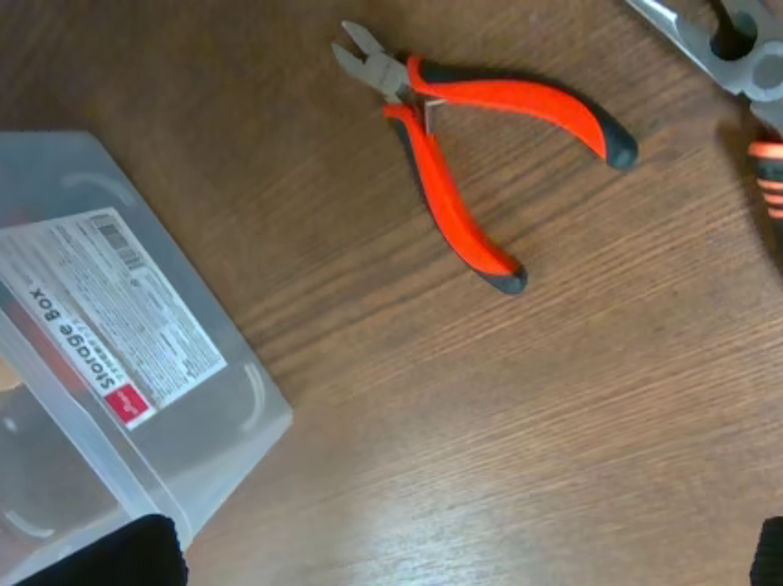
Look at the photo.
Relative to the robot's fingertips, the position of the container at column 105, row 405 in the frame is higher.
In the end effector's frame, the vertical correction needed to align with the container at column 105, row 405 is 4 cm down.
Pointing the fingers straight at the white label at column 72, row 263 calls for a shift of 15 cm left and 0 cm up.
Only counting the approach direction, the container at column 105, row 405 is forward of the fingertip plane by 11 cm.
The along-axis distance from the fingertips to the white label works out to 14 cm.
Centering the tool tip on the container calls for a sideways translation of 13 cm left.
